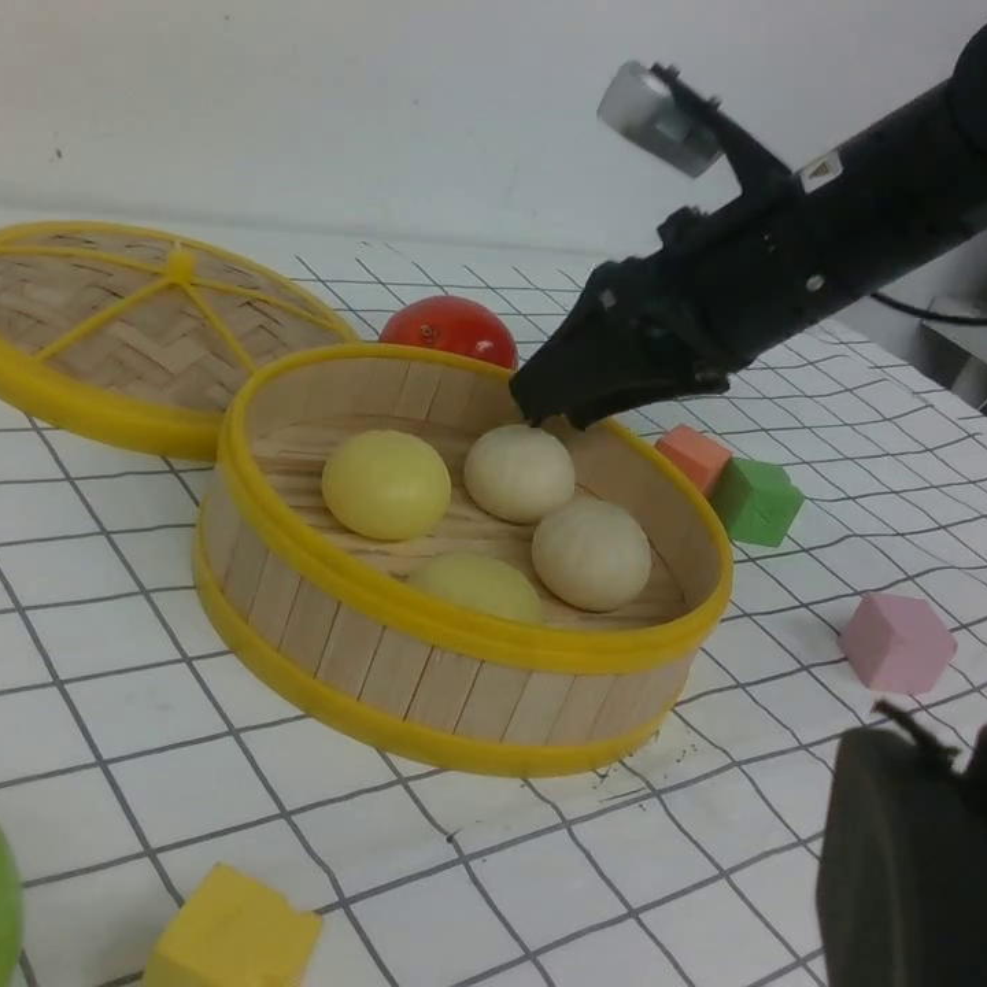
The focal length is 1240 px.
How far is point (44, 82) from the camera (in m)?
0.707
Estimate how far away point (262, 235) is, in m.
0.836
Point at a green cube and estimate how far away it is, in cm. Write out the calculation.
Pixel: (756, 498)
Opposite edges: (716, 482), (791, 520)
Span in pixels = √((791 − 716)² + (520 − 482)²) = 84 px
Physical span ≈ 4.5 cm
Distance = focal length × physical span ÷ span in pixels = 1240 × 4.5 ÷ 84 = 66.4 cm
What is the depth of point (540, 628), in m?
0.425
